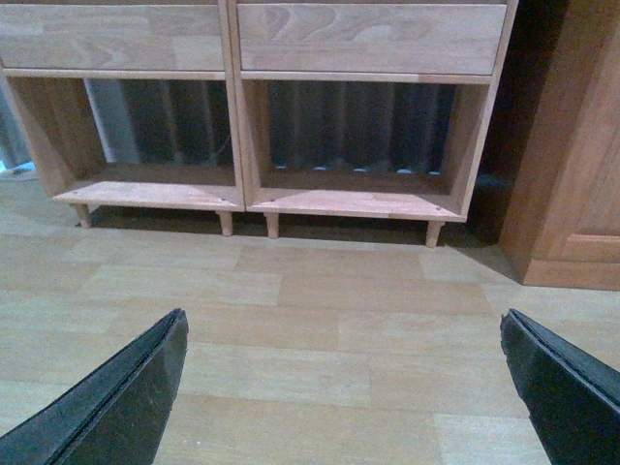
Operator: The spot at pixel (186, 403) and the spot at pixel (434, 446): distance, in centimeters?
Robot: I'd say 43.1 cm.
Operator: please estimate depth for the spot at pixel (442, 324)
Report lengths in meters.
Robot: I'd estimate 0.865 m.
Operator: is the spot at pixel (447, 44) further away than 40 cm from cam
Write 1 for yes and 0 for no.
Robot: 1
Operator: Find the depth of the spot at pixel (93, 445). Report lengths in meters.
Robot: It's about 0.065 m away.
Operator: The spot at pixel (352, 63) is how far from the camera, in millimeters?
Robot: About 837 mm.
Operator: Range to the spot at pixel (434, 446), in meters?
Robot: It's 0.621 m away.
